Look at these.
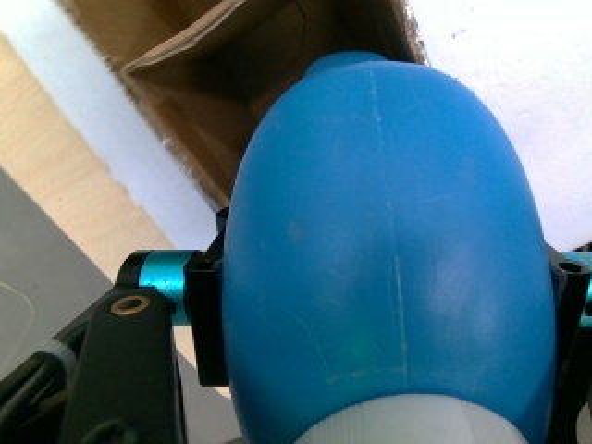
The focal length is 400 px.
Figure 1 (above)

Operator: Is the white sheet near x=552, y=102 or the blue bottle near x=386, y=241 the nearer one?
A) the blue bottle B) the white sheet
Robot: A) the blue bottle
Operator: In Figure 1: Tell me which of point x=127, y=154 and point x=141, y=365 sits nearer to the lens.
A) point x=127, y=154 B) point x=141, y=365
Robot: B) point x=141, y=365
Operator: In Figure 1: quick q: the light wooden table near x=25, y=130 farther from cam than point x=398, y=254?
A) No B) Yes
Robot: B) Yes
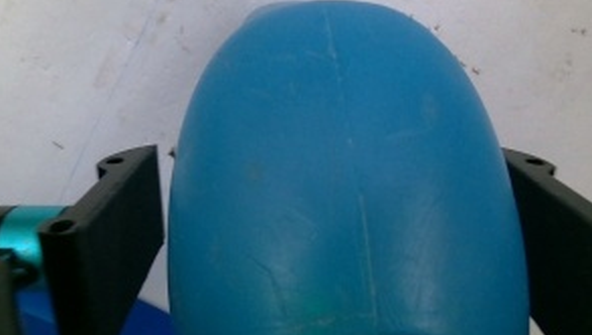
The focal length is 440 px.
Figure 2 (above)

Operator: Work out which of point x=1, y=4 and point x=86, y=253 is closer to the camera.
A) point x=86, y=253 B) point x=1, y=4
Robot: A) point x=86, y=253
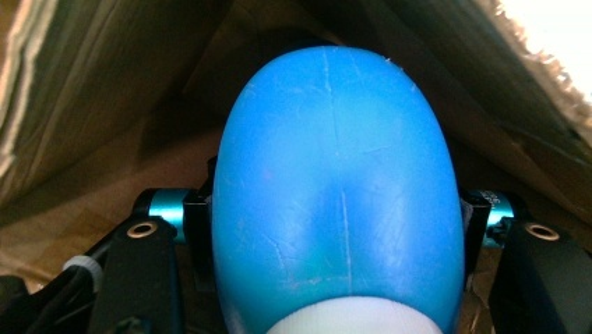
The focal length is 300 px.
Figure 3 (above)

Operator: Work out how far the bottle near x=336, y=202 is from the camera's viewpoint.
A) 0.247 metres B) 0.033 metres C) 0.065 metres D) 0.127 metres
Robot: C) 0.065 metres
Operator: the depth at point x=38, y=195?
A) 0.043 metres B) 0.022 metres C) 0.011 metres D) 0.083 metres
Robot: D) 0.083 metres
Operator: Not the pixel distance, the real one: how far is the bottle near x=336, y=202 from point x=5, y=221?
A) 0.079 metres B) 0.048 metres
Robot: A) 0.079 metres
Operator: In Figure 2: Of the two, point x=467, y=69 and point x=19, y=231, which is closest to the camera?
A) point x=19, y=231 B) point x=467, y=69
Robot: A) point x=19, y=231
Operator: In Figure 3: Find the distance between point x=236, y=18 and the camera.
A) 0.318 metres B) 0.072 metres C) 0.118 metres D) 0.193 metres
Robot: D) 0.193 metres
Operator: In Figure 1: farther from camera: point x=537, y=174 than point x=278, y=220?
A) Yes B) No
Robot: A) Yes
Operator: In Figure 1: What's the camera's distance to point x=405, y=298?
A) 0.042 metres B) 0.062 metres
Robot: B) 0.062 metres
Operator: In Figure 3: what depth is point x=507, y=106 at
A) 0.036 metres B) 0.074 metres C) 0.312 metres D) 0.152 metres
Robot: B) 0.074 metres
